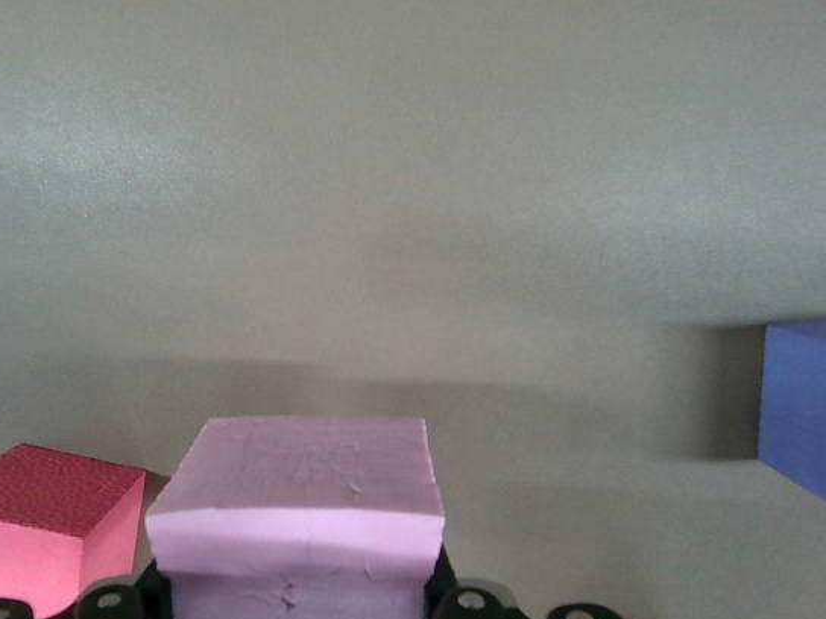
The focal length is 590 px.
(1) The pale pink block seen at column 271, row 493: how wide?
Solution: 61 mm
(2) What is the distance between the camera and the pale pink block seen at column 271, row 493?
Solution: 127 mm
